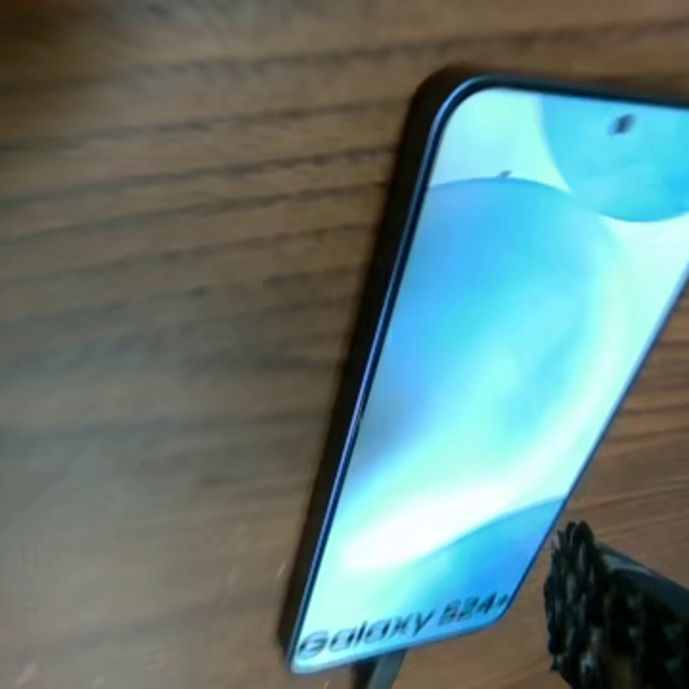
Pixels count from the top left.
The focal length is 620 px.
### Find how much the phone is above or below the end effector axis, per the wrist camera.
Looks like 1.0 cm up.

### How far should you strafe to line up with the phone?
Around 5.9 cm right.

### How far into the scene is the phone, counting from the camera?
13.3 cm from the camera.

